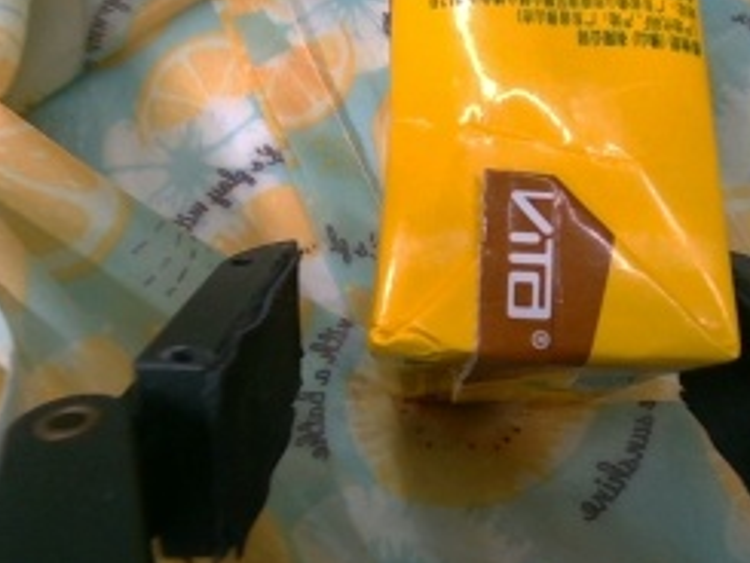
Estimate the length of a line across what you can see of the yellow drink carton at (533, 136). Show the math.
Actual size ≈ 3.9 cm
Endpoints: (390, 136), (714, 136)
Size in pixels = 714 - 390 = 324 px
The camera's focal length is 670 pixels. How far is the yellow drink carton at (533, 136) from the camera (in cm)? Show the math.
Distance from the camera = focal length * actual size / size in pixels = 670 * 3.9 / 324 = 8.1 cm
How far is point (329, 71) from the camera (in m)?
0.153
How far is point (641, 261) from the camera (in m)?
0.074
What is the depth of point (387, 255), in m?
0.076
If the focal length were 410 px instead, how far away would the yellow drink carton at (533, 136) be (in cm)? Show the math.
Distance from the camera = focal length * actual size / size in pixels = 410 * 3.9 / 324 = 4.9 cm
